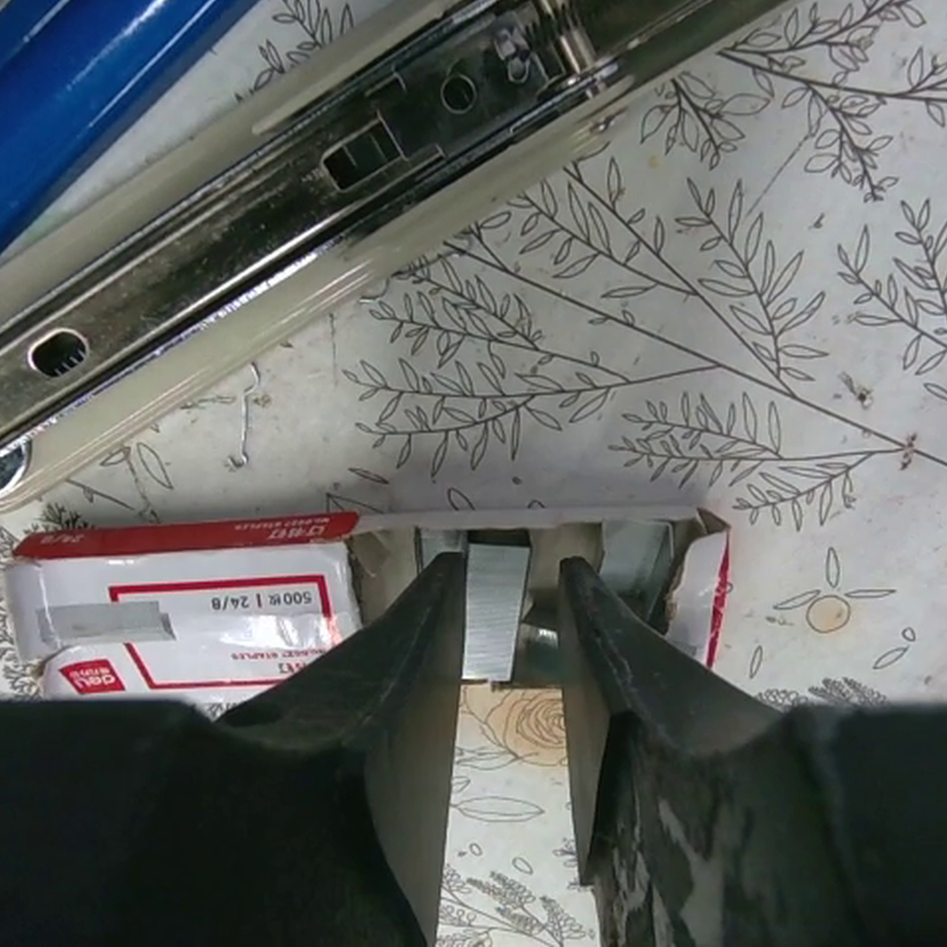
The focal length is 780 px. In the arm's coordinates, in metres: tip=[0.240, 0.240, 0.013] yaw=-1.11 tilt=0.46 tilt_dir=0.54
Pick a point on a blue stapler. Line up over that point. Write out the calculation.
Blue stapler: pixel (0, 92)
Spot straight below the gripper: (510, 571)
Gap right in the picture ≈ -0.082 m
Gap up in the picture ≈ 0.085 m
Picture right, in the arm's axes = (cos(yaw), sin(yaw)) = (cos(-1.11), sin(-1.11)) = (0.445, -0.896)
Picture up, in the arm's axes = (-sin(yaw), cos(yaw)) = (0.896, 0.445)
Move = gap right * picture right + gap up * picture up = -0.082 * (0.445, -0.896) + 0.085 * (0.896, 0.445) = (0.040, 0.111) m
Goal = tip + move = (0.240, 0.240) + (0.040, 0.111) = (0.280, 0.351) m
Length of the move = sqrt(0.040^2 + 0.111^2) = 0.118 m
Lined up to begin with (within 0.02 m)? 0.118 >= 0.02, so no
